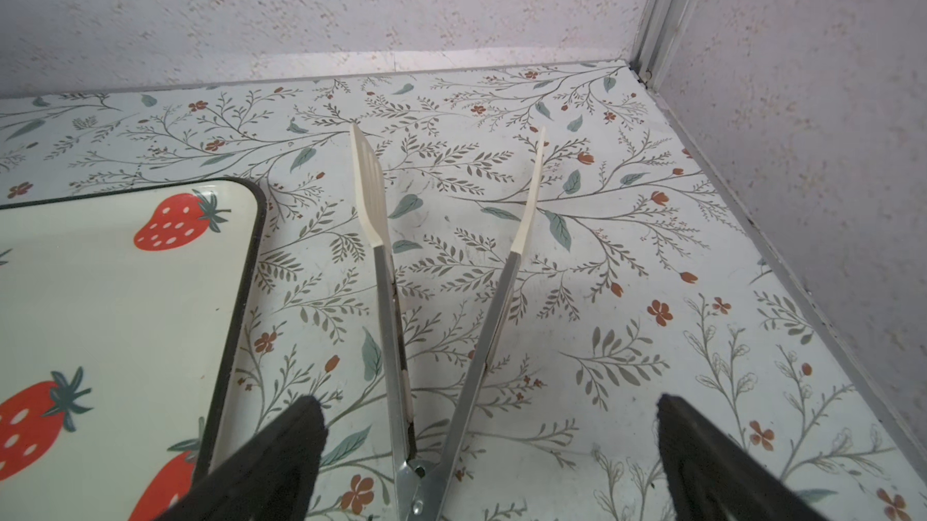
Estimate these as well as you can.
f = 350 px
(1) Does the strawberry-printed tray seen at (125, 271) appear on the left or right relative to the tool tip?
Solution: left
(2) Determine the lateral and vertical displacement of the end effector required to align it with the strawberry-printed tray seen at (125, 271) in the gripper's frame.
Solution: left: 0.259 m; down: 0.054 m
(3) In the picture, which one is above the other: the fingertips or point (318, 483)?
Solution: the fingertips
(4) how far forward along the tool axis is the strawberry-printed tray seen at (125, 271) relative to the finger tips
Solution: 0.145 m
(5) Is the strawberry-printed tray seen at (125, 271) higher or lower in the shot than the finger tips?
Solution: higher
